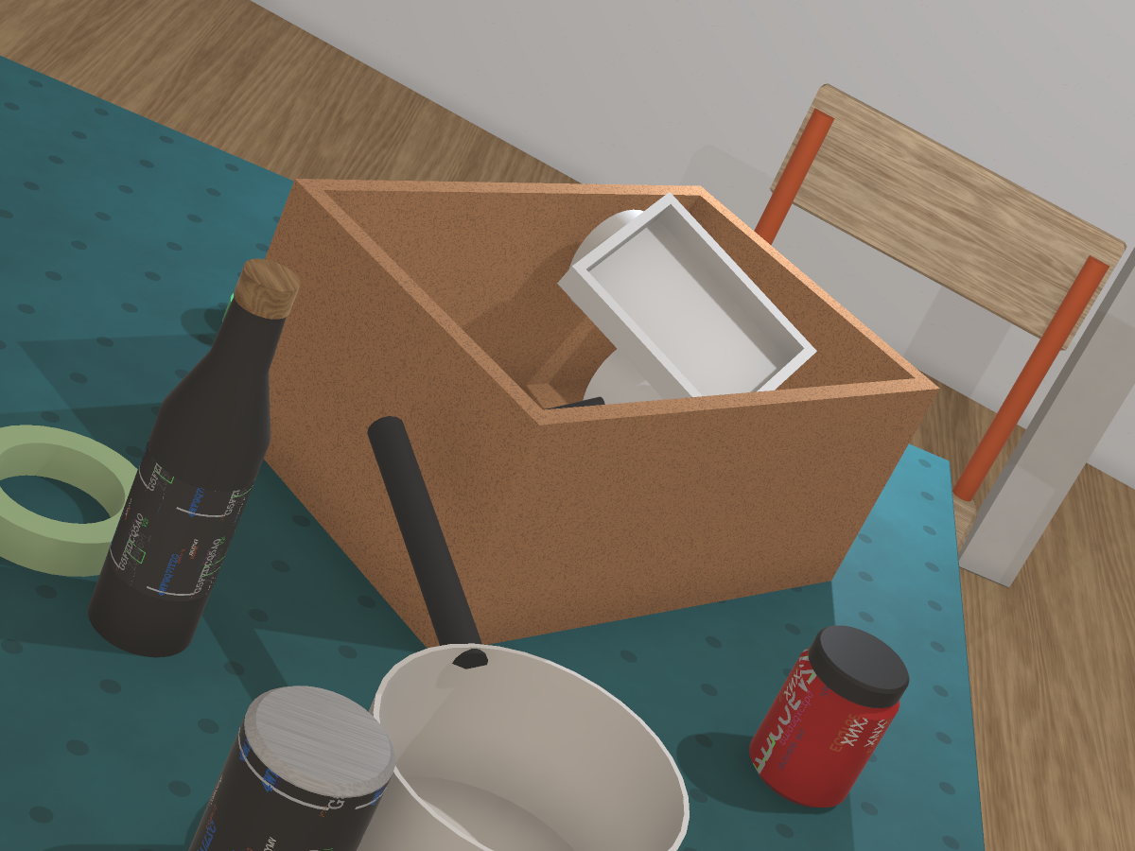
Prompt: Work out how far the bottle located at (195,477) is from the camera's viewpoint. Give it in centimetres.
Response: 112

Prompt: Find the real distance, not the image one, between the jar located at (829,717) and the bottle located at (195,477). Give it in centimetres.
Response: 40

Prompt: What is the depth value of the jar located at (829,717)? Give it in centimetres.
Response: 127

